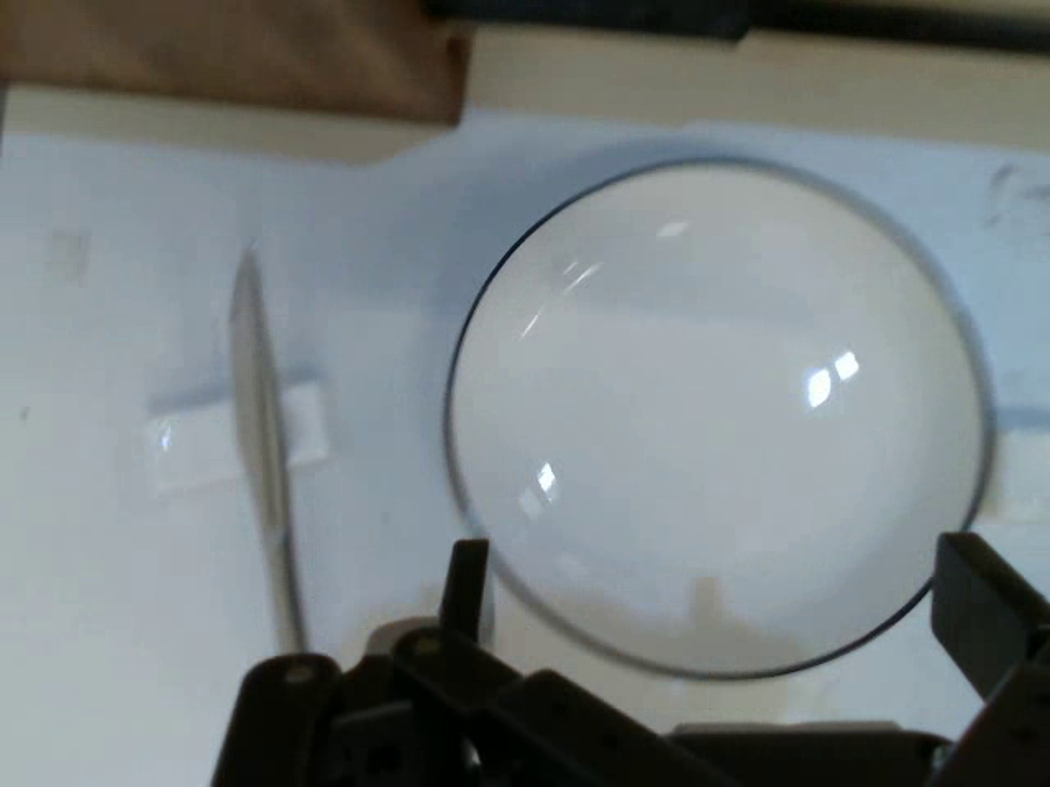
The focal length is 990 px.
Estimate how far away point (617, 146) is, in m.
0.38
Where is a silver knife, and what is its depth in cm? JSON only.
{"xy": [261, 425], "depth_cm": 39.1}
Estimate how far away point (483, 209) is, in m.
0.39
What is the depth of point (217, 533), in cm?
39.1
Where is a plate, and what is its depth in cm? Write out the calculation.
Pixel: (722, 418)
Endpoints: (573, 633), (860, 202)
Span in the image = √((860 − 573)² + (633 − 202)²) = 518 px
Actual span ≈ 19.0 cm
Depth = focal length × actual span ÷ span in the image = 990 × 19.0 ÷ 518 = 36.3 cm
